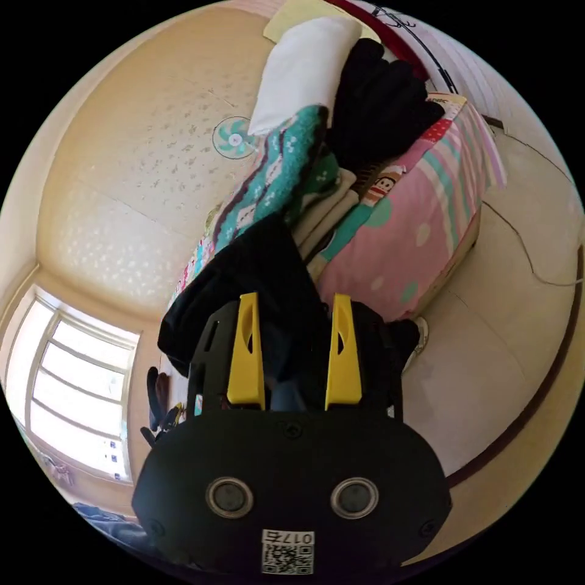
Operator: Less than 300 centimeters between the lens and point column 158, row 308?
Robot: yep
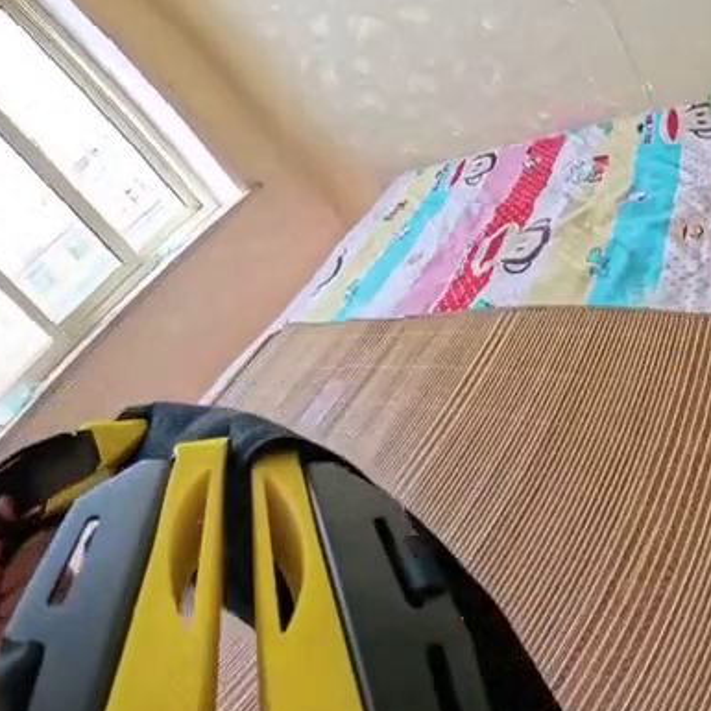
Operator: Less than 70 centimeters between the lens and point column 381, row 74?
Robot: nope
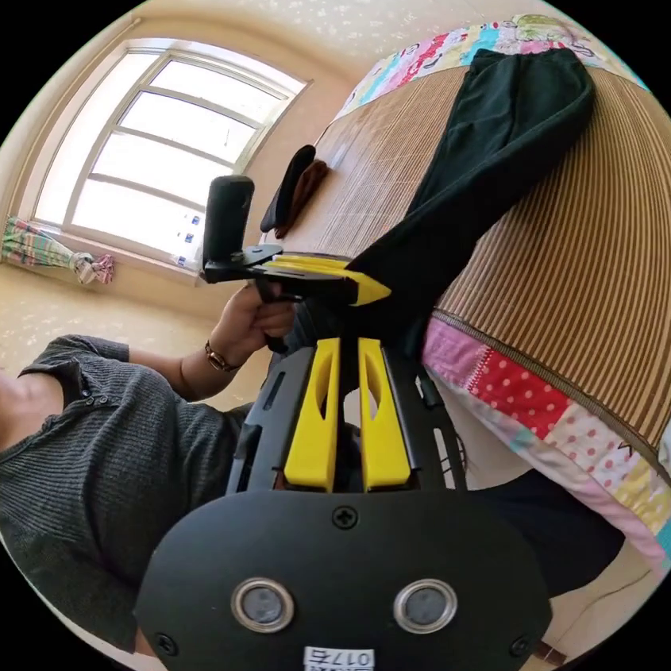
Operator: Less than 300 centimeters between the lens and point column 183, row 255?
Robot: yep
